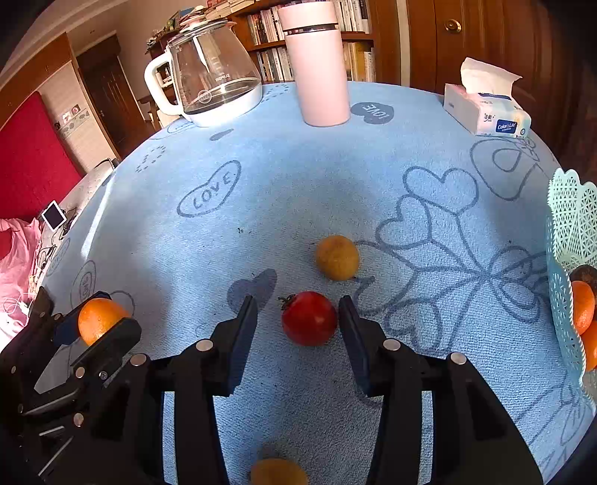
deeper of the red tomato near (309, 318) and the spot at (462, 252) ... The spot at (462, 252).
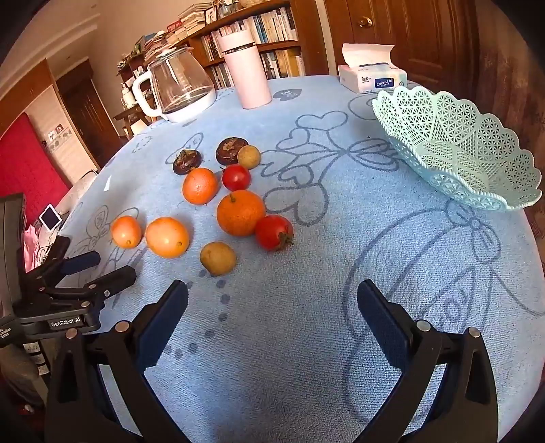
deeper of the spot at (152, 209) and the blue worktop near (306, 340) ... The spot at (152, 209).
